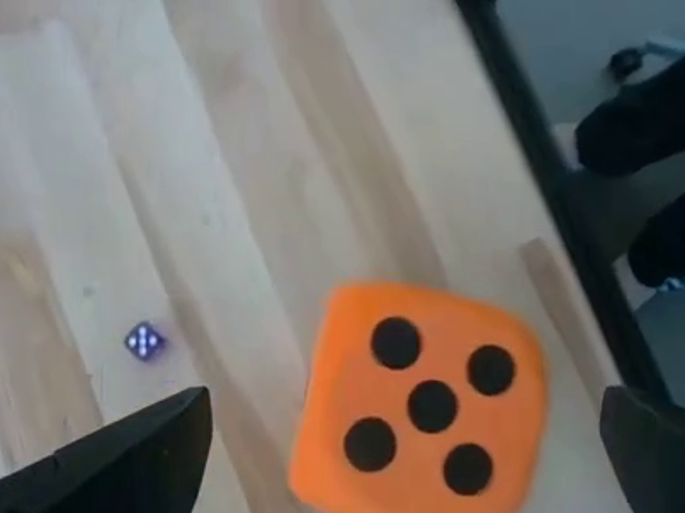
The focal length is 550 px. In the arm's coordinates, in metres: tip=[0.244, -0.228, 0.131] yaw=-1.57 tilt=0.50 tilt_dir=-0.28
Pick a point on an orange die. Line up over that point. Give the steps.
Orange die: pixel (417, 444)
Going straight down, the gripper lands at: (362, 398)
Gap right in the image ≈ 0.018 m
Gap up in the image ≈ -0.014 m
Image right, in the arm's axes = (cos(yaw), sin(yaw)) = (cos(-1.57), sin(-1.57)) = (0.001, -1.000)
Image up, in the arm's axes = (-sin(yaw), cos(yaw)) = (1.000, 0.001)
Move = gap right · image right + gap up · image up = 0.018 · (0.001, -1.000) + (-0.014) · (1.000, 0.001) = (-0.014, -0.018) m
Goal = tip + move = (0.244, -0.228) + (-0.014, -0.018) = (0.230, -0.246) m
Distance to move = √((-0.014)² + (-0.018)²) = 0.023 m
Lined up already (within 0.02 m)? 0.023 ≥ 0.02, so no
